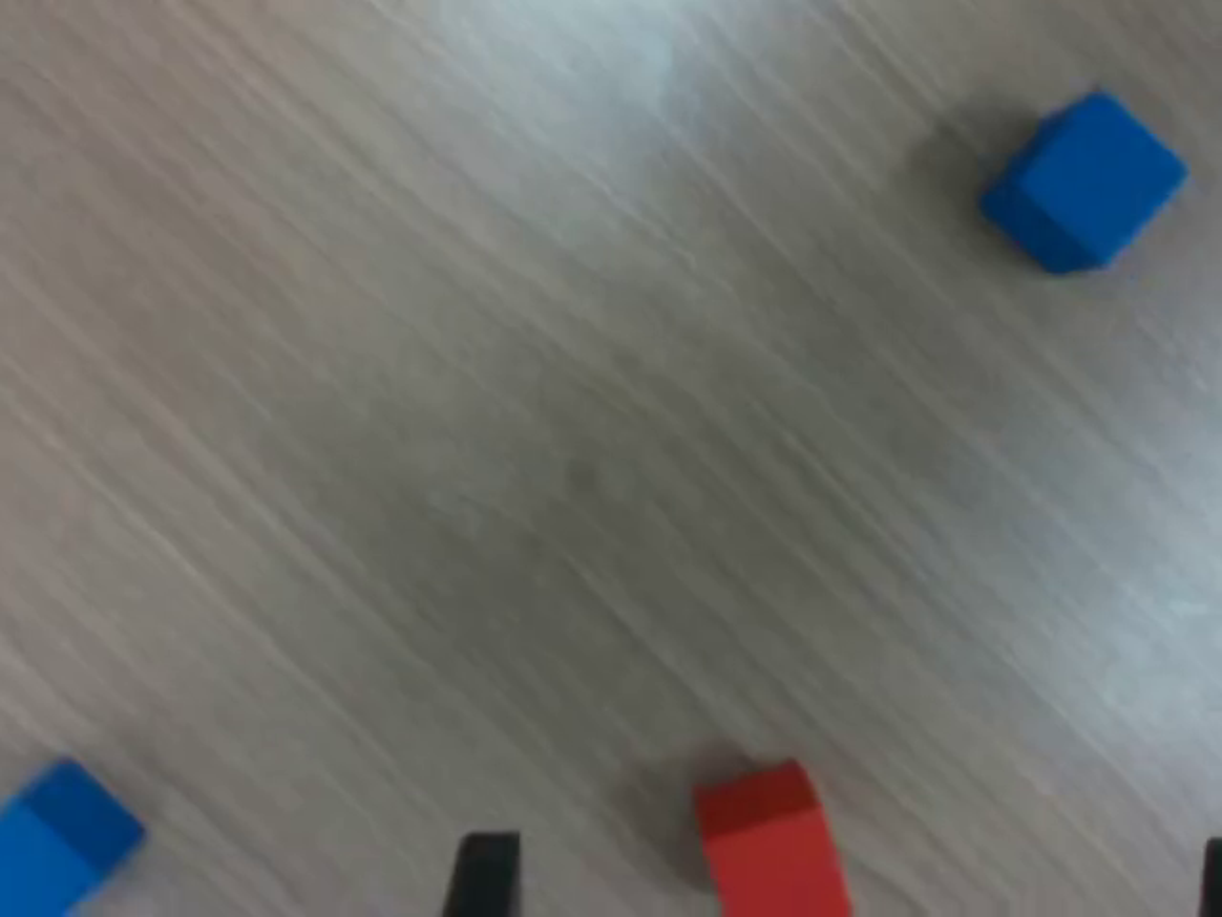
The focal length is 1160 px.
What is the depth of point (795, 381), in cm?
25.8
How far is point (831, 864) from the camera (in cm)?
23.9
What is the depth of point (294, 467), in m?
0.258
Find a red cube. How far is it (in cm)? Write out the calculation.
Position in the image: (768, 849)
Opposite edges: (710, 870), (831, 834)
Apparent size = √((831 − 710)² + (870 − 834)²) = 126 px
Real size ≈ 2.6 cm
Distance from the camera = focal length × real size ÷ apparent size = 1160 × 2.6 ÷ 126 = 23.9 cm
